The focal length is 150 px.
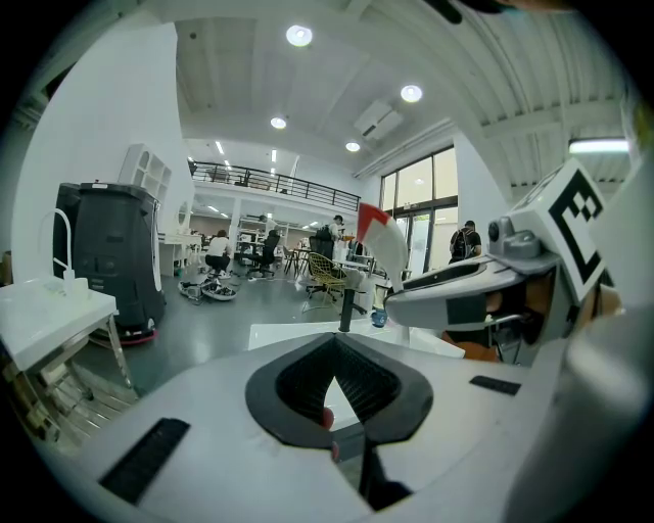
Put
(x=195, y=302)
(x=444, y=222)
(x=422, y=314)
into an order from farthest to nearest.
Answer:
(x=444, y=222)
(x=195, y=302)
(x=422, y=314)

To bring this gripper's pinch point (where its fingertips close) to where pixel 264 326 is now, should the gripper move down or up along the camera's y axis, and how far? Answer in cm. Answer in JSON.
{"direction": "down", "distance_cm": 18.3}

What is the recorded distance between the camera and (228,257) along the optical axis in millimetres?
2585

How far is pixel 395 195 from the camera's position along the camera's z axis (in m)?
5.142

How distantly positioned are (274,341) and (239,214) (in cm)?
546.5

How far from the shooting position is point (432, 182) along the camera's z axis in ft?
12.335

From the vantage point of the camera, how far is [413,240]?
14.617 ft

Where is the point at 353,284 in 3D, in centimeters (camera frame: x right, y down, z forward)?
(49.7, 54.5, 331.7)

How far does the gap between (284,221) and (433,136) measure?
599.1 cm

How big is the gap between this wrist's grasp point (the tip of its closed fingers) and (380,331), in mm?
573

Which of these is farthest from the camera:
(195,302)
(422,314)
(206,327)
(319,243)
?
(319,243)

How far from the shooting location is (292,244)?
5.926 m

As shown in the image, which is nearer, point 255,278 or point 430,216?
point 255,278

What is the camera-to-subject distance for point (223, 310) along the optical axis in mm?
1403

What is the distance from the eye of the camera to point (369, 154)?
536.3 centimetres

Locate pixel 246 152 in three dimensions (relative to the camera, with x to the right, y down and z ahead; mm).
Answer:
(-3192, -4100, 4776)

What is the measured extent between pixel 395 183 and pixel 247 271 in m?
5.640

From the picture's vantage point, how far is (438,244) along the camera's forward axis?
12.022 feet

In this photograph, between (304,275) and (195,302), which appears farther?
(304,275)

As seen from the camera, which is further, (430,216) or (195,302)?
(430,216)

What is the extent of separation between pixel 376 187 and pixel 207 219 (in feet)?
22.533

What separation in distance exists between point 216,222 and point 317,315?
5908mm

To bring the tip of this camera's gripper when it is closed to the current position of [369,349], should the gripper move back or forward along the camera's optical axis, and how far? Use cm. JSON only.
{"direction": "back", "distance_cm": 2.8}

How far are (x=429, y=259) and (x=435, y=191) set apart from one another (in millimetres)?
1986

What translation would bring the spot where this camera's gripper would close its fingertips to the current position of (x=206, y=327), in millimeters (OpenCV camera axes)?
(-1049, 521, 925)

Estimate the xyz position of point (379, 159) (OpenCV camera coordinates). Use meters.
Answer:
(1.768, -3.588, 4.832)

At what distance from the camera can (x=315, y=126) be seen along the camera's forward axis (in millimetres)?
4288
